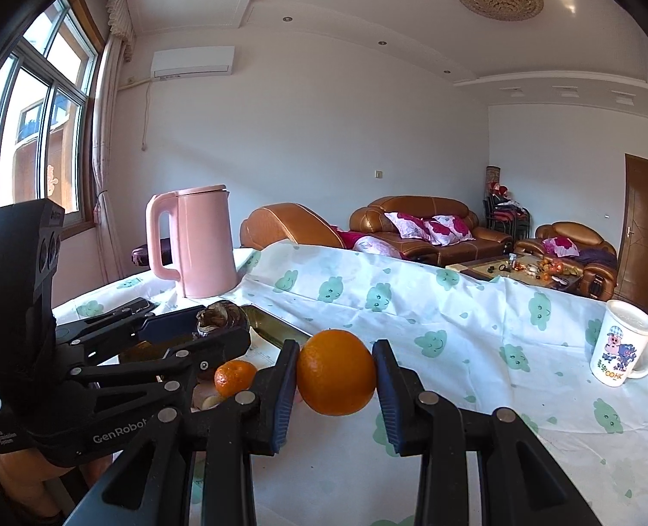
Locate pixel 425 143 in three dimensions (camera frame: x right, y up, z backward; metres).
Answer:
(1.356, 1.647, -3.144)

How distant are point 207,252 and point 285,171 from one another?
2.211 metres

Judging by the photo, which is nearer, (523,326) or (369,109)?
(523,326)

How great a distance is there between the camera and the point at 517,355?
0.884ft

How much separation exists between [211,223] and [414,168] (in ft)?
10.603

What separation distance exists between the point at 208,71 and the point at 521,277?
10.252ft

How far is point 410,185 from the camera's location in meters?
3.180

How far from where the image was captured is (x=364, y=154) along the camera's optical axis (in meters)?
2.809

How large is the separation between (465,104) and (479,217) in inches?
76.83

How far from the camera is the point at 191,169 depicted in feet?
6.865

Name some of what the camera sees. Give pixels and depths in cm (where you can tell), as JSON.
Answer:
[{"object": "white cartoon mug", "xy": [623, 349]}, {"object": "round orange", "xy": [335, 373], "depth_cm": 9.8}]

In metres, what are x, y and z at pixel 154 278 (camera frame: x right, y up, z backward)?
(-0.384, -0.028, -0.511)

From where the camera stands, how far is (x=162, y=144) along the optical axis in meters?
1.897

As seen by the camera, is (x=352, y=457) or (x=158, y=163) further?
(x=158, y=163)

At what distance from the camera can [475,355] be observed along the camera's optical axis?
27.9 centimetres

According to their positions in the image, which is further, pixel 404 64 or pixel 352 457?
pixel 404 64

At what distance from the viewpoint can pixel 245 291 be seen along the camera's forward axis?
47.5cm

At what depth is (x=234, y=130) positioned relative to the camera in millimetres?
2179
